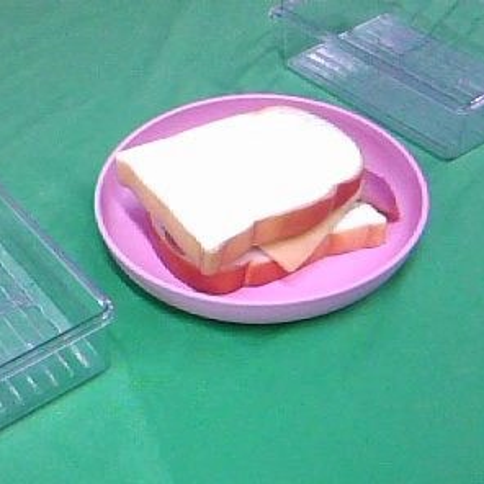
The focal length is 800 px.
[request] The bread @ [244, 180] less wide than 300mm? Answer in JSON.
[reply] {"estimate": true}
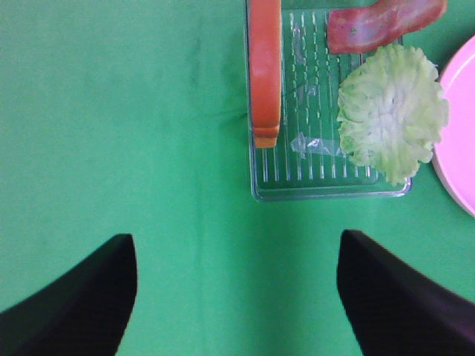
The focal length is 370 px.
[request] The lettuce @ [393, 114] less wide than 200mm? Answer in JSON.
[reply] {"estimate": true}
